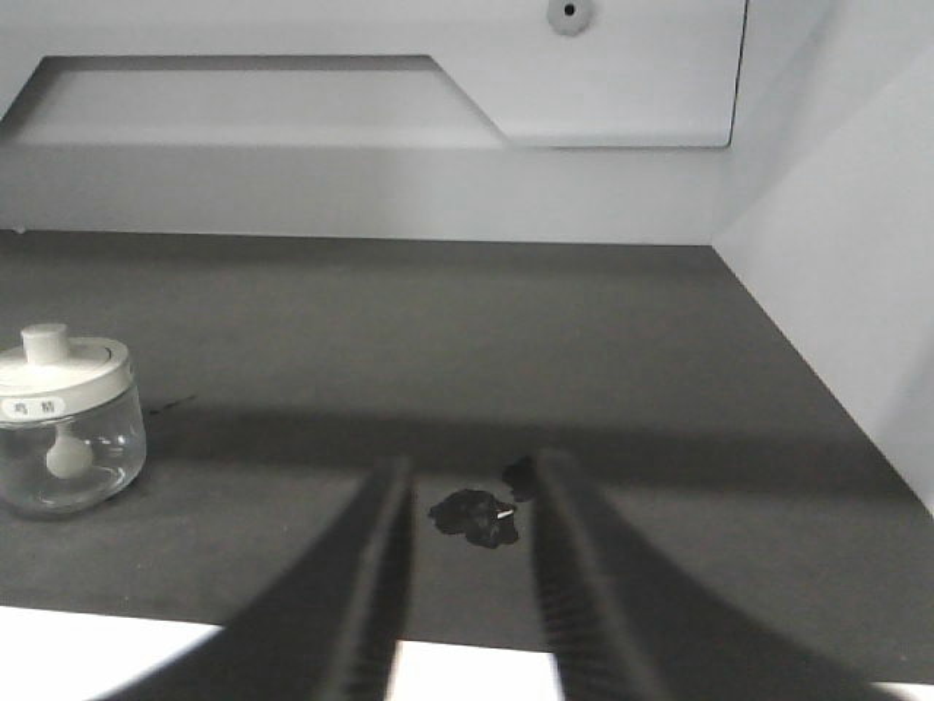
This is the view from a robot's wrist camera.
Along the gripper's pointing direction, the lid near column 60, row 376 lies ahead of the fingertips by 10.2 in.
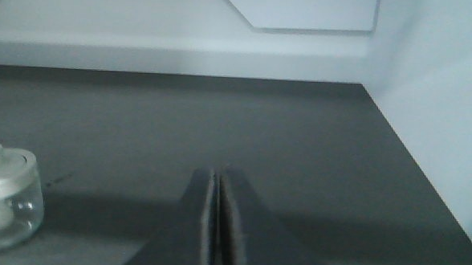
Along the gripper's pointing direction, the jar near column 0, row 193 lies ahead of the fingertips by 8.5 in.
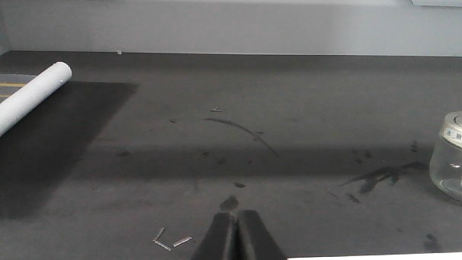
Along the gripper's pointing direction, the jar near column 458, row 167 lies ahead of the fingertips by 10.3 in.
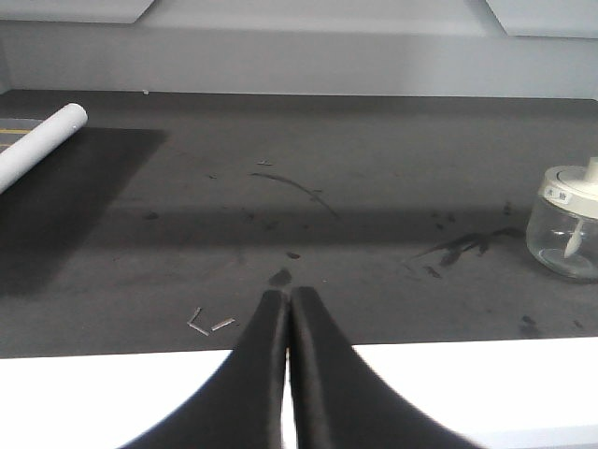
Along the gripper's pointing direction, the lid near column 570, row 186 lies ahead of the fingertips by 10.5 in.
